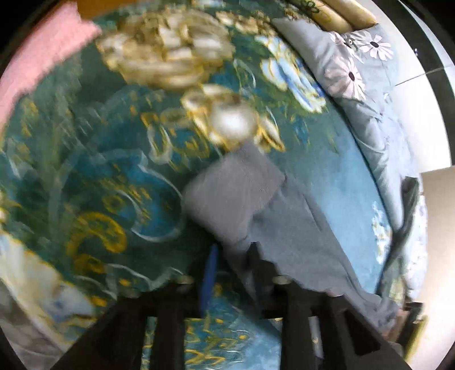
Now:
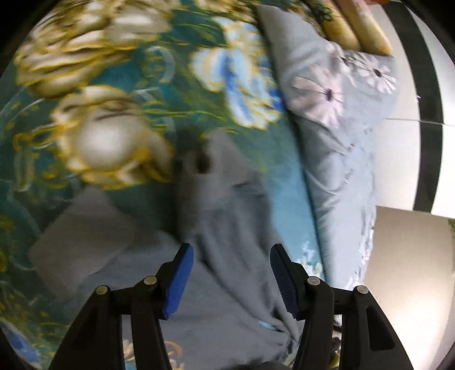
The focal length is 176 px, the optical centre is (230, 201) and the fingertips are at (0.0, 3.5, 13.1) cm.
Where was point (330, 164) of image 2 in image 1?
[372, 128]
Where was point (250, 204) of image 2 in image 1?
[334, 165]
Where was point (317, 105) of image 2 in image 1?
[348, 85]
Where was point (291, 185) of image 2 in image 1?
[351, 151]
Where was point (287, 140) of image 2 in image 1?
[337, 118]
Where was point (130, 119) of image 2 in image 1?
[246, 108]
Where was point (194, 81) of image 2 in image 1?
[270, 84]
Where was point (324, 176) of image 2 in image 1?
[371, 139]
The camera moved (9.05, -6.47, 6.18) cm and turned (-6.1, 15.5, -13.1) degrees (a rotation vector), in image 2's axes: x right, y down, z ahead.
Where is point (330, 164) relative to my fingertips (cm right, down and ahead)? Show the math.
In image 1: (372, 128)
Lens distortion: too large to triangulate
Depth by eye ≈ 28.7 cm
Right of the camera ≈ 18.7 cm
Down from the camera ≈ -6.8 cm
Offset = (right, down, depth) − fingertips = (18.7, -6.8, 28.7) − (0.0, 3.5, 13.1) = (18.7, -10.3, 15.6) cm
Would closing now pinch that exact spot? no
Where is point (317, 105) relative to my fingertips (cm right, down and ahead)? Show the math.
In image 1: (348, 85)
Lens distortion: too large to triangulate
Depth by eye ≈ 24.0 cm
Right of the camera ≈ 14.8 cm
Down from the camera ≈ -16.3 cm
Offset = (right, down, depth) − fingertips = (14.8, -16.3, 24.0) − (0.0, 3.5, 13.1) = (14.8, -19.8, 10.9) cm
Would closing now pinch that exact spot? no
